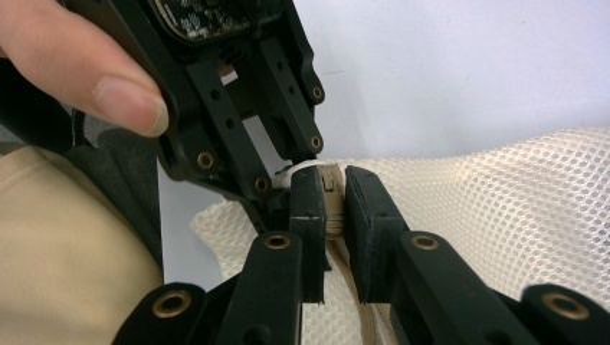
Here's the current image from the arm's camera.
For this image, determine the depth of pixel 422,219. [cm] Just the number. 16.7
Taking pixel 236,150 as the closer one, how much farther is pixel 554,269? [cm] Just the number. 3.8
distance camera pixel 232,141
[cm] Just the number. 10.8
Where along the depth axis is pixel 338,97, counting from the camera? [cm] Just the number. 19.8
